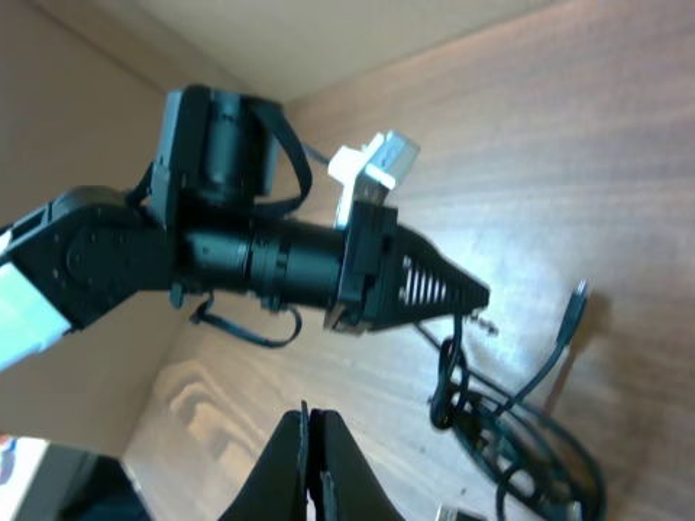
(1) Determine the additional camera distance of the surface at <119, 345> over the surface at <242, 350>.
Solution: 14.8 cm.
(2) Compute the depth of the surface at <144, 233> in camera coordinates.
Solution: 24.5 cm.
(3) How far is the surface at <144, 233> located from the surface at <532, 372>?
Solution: 31.3 cm.
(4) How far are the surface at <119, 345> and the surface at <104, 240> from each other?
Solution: 72.0 cm.
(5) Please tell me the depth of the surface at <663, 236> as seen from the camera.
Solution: 36.1 cm.
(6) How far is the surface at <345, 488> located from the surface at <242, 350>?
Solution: 68.1 cm.
